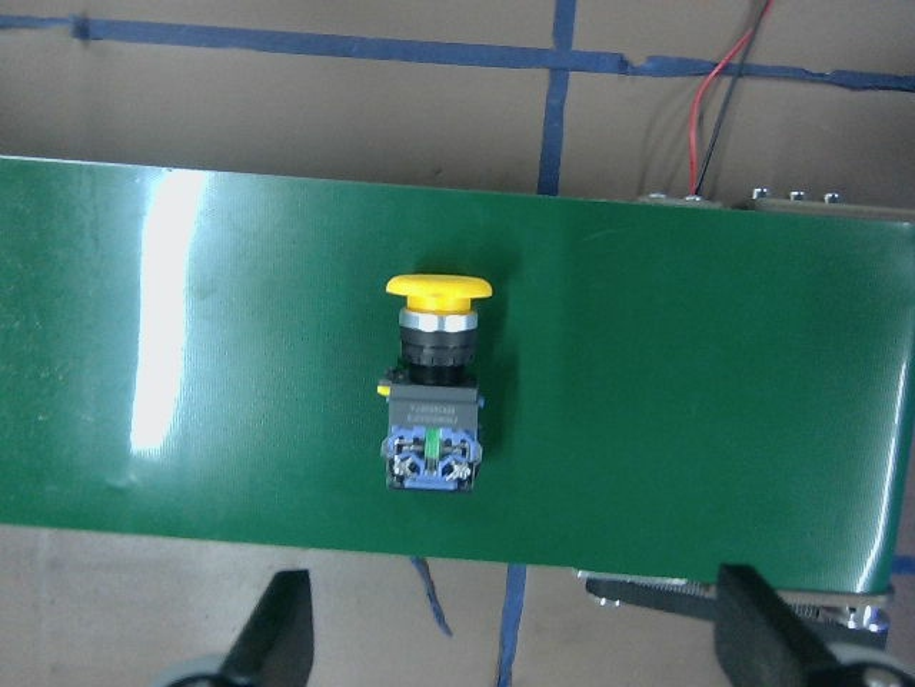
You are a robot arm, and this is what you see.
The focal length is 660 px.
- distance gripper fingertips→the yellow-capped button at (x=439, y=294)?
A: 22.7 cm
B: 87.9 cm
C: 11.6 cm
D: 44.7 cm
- C: 11.6 cm
